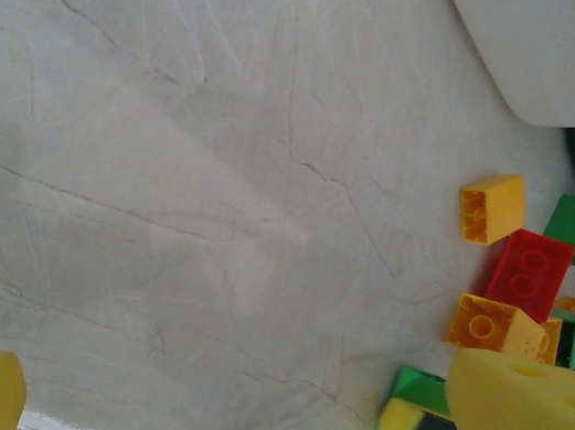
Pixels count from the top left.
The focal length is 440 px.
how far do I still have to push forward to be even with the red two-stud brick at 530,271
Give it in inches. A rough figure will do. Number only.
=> 5
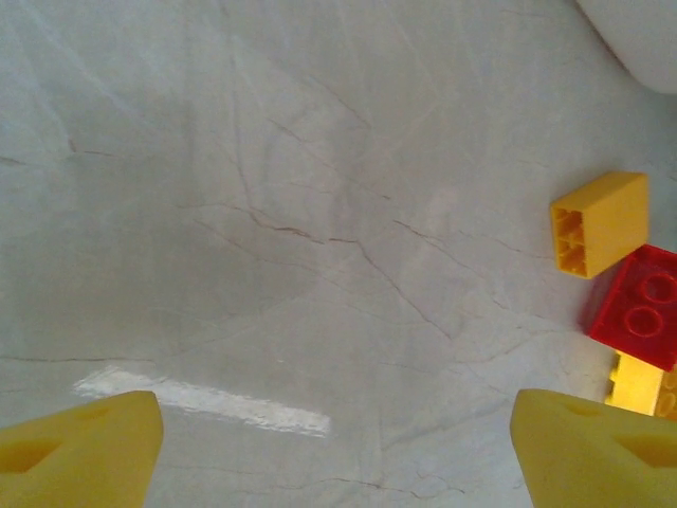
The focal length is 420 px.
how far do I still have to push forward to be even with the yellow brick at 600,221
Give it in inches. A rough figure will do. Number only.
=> 3
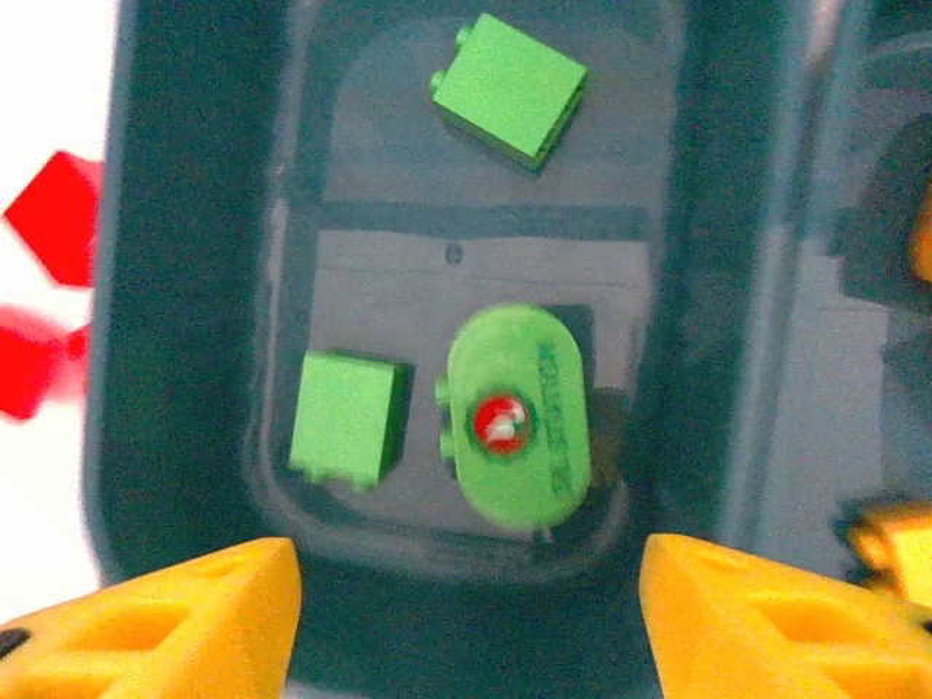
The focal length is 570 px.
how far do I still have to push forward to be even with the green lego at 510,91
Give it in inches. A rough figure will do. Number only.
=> 5
